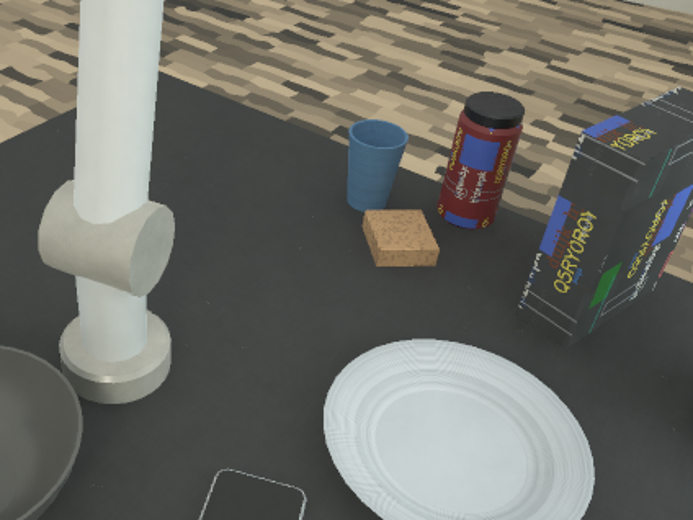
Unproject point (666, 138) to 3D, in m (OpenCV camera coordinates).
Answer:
(0.270, -0.105, 0.713)

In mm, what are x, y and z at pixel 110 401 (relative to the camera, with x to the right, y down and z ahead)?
(-207, 124, 660)

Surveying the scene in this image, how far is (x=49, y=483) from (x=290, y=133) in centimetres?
63.4

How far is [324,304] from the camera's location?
0.810 m

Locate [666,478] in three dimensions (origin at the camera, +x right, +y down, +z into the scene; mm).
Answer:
(262, 182, 702)

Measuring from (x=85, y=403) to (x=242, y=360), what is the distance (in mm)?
151

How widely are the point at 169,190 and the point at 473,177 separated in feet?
1.180

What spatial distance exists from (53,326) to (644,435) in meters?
0.552

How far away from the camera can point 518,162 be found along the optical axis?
7.618 feet

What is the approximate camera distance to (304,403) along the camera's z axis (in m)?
0.703

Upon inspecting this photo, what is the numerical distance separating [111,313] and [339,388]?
0.210 meters

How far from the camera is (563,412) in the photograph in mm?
712

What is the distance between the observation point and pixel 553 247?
2.541 feet

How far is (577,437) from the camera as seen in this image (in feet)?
2.273

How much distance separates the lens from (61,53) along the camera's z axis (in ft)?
8.365

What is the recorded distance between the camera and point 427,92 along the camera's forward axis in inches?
103.13

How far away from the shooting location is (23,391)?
61.8cm
